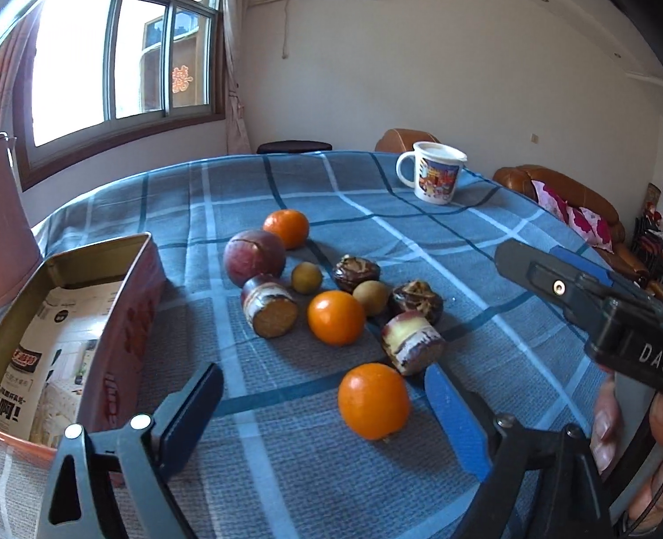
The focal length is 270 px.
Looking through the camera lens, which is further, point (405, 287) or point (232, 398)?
point (405, 287)

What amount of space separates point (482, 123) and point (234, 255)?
2.753 metres

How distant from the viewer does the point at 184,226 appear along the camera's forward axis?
12.51 inches

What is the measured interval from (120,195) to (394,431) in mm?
472

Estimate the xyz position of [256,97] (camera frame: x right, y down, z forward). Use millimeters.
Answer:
(-680, -1633, 2113)

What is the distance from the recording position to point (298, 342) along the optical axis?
177mm

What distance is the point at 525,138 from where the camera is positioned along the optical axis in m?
2.003

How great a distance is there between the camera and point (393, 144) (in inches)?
57.19

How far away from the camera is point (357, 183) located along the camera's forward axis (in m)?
0.465

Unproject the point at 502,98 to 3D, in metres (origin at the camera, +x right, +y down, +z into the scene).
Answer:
(1.646, -1.680, 1.838)

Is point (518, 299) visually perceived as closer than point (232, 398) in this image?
No

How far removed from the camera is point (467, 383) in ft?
0.501

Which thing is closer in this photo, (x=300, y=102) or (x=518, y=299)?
(x=518, y=299)

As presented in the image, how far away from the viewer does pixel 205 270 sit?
9.36 inches

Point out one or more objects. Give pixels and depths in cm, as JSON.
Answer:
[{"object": "open pink tin box", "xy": [127, 324], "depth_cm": 13.5}, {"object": "purple passion fruit", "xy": [254, 257], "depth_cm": 19.4}, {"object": "blue checked tablecloth", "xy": [286, 453], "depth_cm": 11.1}]

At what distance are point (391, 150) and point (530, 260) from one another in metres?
1.602

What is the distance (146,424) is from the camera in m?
0.056

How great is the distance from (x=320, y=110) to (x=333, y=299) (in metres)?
2.485
